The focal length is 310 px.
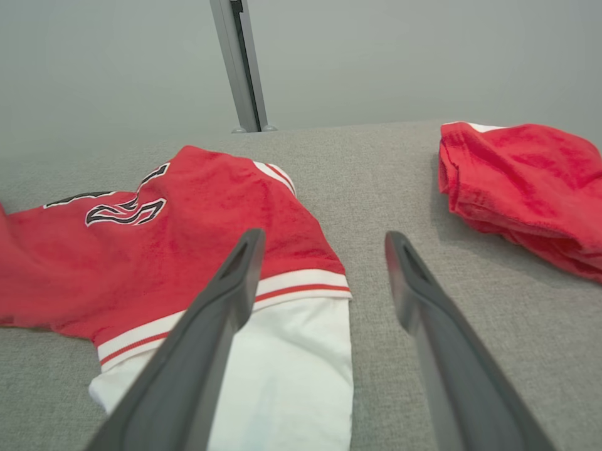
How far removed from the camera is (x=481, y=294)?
0.196 m

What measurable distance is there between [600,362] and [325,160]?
0.279 m

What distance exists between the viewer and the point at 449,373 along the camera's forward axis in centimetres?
6.2

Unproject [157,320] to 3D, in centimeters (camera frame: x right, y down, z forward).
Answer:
(-8.6, 5.7, 19.2)

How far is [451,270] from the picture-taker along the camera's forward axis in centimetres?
21.2

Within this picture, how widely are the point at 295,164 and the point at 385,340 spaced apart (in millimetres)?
214

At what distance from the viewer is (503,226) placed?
0.643 ft

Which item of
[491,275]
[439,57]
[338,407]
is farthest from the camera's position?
[439,57]

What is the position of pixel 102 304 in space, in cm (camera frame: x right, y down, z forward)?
(-12.5, 5.0, 20.2)

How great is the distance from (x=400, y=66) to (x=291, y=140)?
38.0 cm

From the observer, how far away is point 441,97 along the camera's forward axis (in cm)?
64.7

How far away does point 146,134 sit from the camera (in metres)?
0.736

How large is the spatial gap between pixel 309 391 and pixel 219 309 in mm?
110

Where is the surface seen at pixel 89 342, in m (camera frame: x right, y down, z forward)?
(-0.132, 0.074, 0.201)

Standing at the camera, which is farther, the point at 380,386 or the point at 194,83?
the point at 194,83

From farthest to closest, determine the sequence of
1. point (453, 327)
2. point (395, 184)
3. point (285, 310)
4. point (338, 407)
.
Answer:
point (395, 184), point (285, 310), point (338, 407), point (453, 327)

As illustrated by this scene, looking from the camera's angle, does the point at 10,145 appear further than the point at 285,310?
Yes

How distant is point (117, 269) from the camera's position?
213mm

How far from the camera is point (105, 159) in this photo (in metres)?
0.407

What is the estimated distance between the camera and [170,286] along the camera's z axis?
20.6cm

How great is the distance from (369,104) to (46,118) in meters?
0.732

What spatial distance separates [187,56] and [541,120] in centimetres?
79.5
